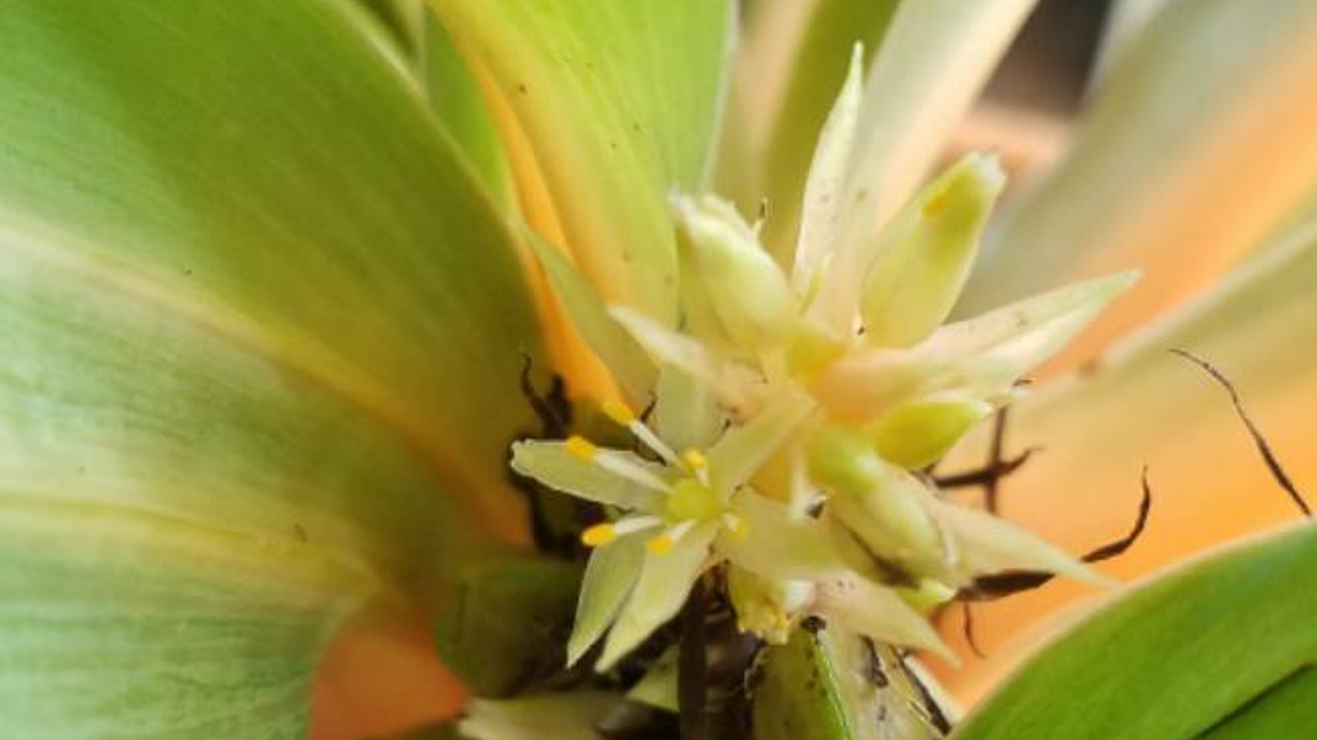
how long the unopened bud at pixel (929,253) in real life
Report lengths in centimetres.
1.2 centimetres

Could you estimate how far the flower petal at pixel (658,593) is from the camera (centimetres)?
14.4 centimetres

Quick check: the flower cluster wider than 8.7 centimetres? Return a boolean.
false

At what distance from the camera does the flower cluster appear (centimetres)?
14.4 centimetres

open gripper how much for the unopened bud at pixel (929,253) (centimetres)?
0.5 centimetres

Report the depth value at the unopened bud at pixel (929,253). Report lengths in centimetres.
14.4 centimetres

